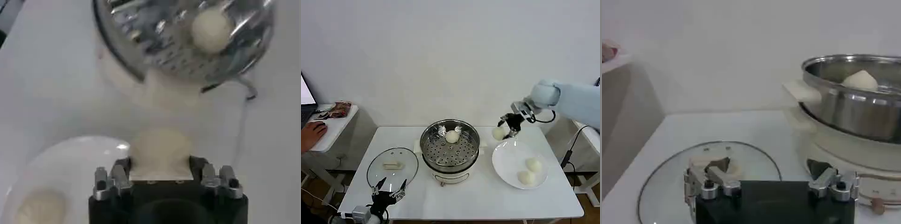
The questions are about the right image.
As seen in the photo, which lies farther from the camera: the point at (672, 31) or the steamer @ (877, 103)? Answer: The point at (672, 31)
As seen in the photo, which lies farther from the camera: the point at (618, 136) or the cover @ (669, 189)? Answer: The point at (618, 136)
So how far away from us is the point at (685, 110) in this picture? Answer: About 73.3 centimetres
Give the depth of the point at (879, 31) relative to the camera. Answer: About 60.0 centimetres
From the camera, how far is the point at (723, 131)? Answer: About 60.9 centimetres
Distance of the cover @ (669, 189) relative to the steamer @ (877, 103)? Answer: About 40.2 centimetres
